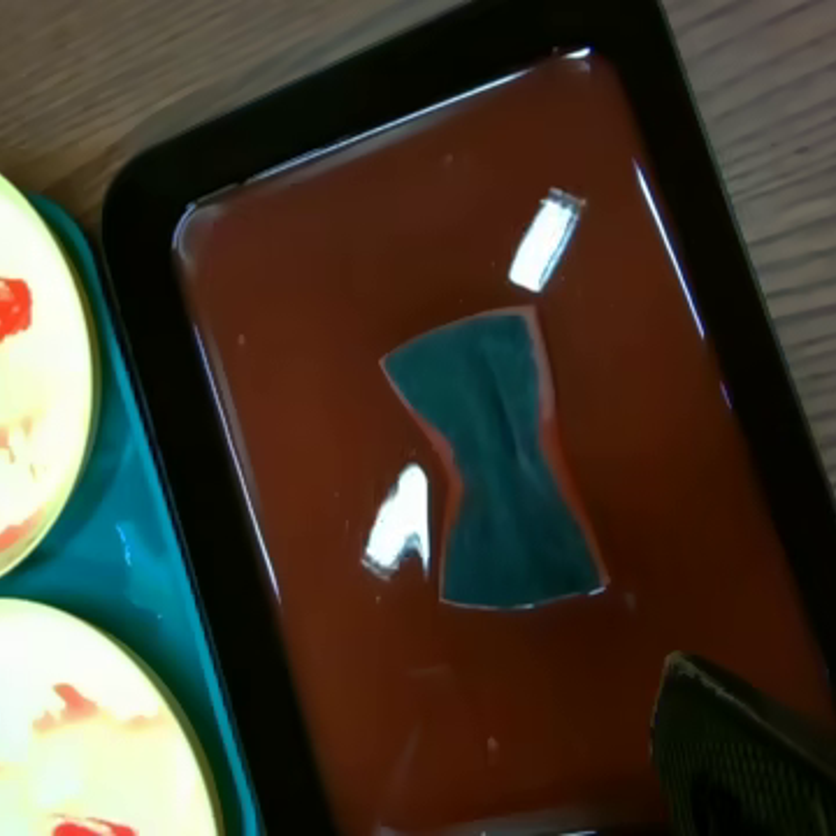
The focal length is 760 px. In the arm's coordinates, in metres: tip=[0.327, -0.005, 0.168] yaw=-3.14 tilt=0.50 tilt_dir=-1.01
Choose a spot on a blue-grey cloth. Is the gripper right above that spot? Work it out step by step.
Blue-grey cloth: at (498, 465)
Spot straight below the gripper: (451, 522)
Error right in the picture: about 0.014 m
Error up in the picture: about 0.019 m
Picture right, in the arm's axes = (cos(yaw), sin(yaw)) = (cos(-3.14), sin(-3.14)) = (-1.000, -0.002)
Picture up, in the arm's axes = (-sin(yaw), cos(yaw)) = (0.002, -1.000)
Move = error right * picture right + error up * picture up = 0.014 * (-1.000, -0.002) + 0.019 * (0.002, -1.000) = (-0.014, -0.019) m
Goal = tip + move = (0.327, -0.005) + (-0.014, -0.019) = (0.313, -0.024) m
Length of the move = sqrt((-0.014)^2 + (-0.019)^2) = 0.024 m
Lined up (within 0.02 m)? 0.024 >= 0.02, so no
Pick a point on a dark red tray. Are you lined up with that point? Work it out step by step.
Dark red tray: at (277, 303)
Spot straight below the gripper: (451, 522)
Error right in the picture: about -0.068 m
Error up in the picture: about 0.075 m
Picture right, in the arm's axes = (cos(yaw), sin(yaw)) = (cos(-3.14), sin(-3.14)) = (-1.000, -0.002)
Picture up, in the arm's axes = (-sin(yaw), cos(yaw)) = (0.002, -1.000)
Move = error right * picture right + error up * picture up = -0.068 * (-1.000, -0.002) + 0.075 * (0.002, -1.000) = (0.068, -0.075) m
Goal = tip + move = (0.327, -0.005) + (0.068, -0.075) = (0.395, -0.080) m
Length of the move = sqrt(0.068^2 + (-0.075)^2) = 0.101 m
Lined up (within 0.02 m)? 0.101 >= 0.02, so no
